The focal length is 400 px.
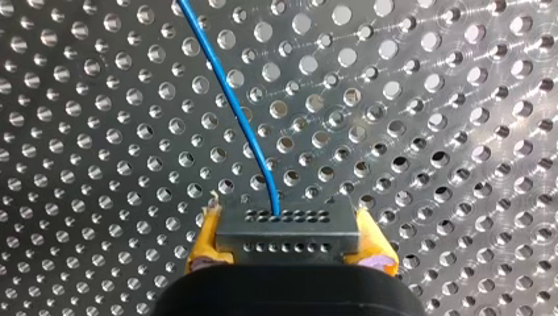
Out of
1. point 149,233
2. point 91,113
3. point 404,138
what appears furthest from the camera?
point 149,233

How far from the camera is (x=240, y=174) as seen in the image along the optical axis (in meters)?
0.23

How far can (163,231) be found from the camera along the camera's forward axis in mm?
251

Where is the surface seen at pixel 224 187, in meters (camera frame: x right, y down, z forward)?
(-0.034, 0.011, 0.238)

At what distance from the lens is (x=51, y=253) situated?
271 mm

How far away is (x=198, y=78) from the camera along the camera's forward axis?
216 millimetres

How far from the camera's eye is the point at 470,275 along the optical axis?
23.0 centimetres

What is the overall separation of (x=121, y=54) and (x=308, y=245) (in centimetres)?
16.5

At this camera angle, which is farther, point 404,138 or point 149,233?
point 149,233

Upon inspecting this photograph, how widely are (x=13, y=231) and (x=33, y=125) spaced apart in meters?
0.08

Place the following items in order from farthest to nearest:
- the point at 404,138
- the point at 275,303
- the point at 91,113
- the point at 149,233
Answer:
the point at 149,233, the point at 91,113, the point at 404,138, the point at 275,303

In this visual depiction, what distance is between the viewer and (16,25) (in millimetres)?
222

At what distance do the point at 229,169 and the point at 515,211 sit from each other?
0.520ft

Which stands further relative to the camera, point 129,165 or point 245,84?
point 129,165

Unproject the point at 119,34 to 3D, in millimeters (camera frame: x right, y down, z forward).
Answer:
(-87, -72, 215)

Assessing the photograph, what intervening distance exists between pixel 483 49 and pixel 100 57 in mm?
199

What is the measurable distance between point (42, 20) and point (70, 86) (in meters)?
0.04

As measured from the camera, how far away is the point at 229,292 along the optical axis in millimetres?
79

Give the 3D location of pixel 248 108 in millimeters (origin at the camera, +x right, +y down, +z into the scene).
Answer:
(-18, -33, 218)

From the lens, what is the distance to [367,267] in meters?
0.09

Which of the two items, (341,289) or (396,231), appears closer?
(341,289)

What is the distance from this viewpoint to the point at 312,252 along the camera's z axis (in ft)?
0.37

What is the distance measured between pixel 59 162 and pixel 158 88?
0.08 meters
